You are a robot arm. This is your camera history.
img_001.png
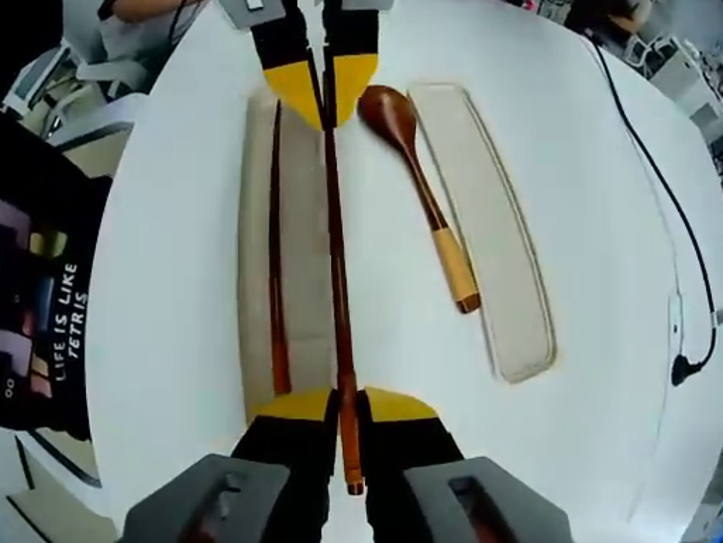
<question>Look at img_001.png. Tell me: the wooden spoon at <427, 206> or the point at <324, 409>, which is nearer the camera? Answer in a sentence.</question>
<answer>Comparing how far the wooden spoon at <427, 206> and the point at <324, 409> are from the camera, the nearer is the point at <324, 409>.</answer>
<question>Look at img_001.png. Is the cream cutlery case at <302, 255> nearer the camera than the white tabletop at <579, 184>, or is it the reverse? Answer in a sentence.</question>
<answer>The cream cutlery case at <302, 255> and the white tabletop at <579, 184> differ in depth, and the closer of them is the cream cutlery case.</answer>
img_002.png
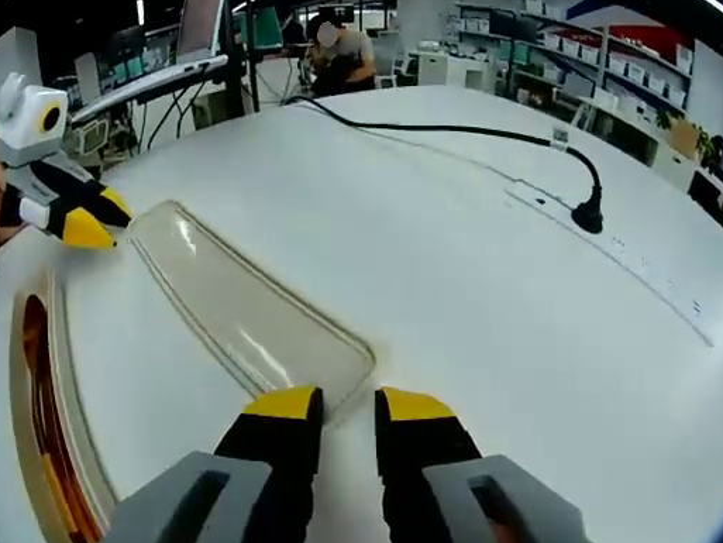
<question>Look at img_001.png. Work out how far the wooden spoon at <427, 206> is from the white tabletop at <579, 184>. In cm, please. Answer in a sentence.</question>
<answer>The distance separating the wooden spoon at <427, 206> and the white tabletop at <579, 184> is roughly 16.1 cm.</answer>
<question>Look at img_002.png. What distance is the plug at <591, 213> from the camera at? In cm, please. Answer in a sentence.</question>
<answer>From where the picture was taken, the plug at <591, 213> is about 21.5 cm away.</answer>
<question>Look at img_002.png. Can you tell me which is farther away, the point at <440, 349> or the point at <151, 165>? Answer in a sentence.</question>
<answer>Checking the point at <440, 349> against the point at <151, 165>, the farther from the camera turns out to be the point at <151, 165>.</answer>
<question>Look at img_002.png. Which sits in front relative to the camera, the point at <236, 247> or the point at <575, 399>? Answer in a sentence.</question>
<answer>Between the point at <236, 247> and the point at <575, 399>, the one that comes first in depth is the point at <575, 399>.</answer>
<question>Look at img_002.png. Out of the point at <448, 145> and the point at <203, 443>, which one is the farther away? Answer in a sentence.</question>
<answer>Of the two, the point at <448, 145> and the point at <203, 443>, the farther is the point at <448, 145>.</answer>
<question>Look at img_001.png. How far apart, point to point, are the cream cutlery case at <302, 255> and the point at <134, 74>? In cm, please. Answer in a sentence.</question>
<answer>distance from the cream cutlery case at <302, 255> to the point at <134, 74> is roughly 55.3 cm</answer>
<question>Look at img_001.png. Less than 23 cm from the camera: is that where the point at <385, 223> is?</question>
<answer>Yes.</answer>
